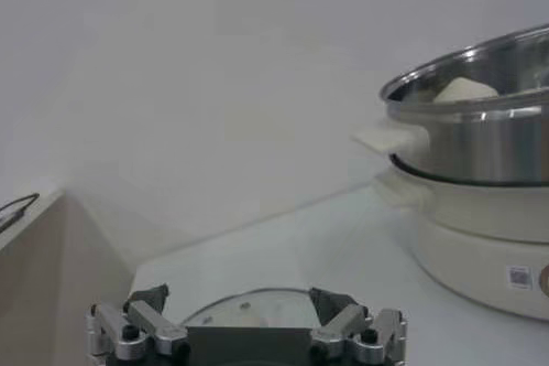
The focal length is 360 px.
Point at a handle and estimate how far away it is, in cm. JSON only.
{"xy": [392, 137], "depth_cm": 34.7}
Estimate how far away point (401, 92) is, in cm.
44.0
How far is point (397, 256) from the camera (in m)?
0.494
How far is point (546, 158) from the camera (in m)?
0.263
